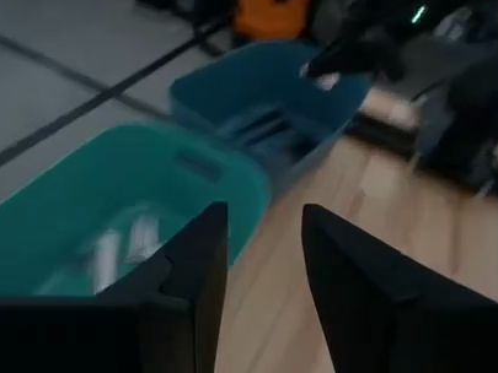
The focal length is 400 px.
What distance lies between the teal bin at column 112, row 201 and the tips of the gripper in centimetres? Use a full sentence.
The distance separating the teal bin at column 112, row 201 from the fingertips is 38.0 centimeters.
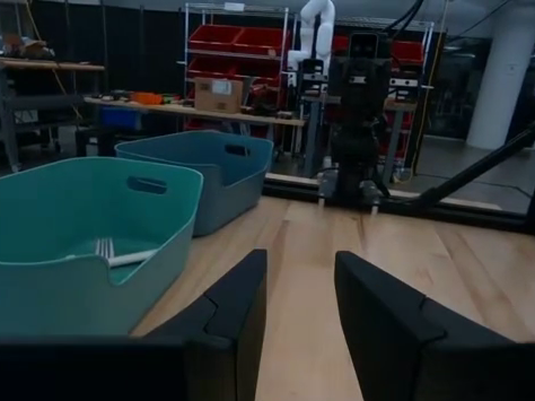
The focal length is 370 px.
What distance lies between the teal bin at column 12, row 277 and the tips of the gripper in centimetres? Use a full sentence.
The distance separating the teal bin at column 12, row 277 from the fingertips is 21.9 centimeters.
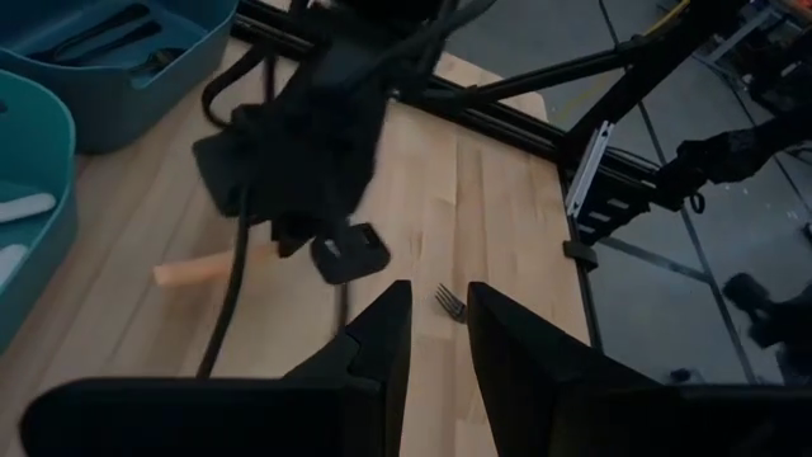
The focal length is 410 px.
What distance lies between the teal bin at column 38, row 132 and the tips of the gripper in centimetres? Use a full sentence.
The distance separating the teal bin at column 38, row 132 from the fingertips is 35.9 centimeters.
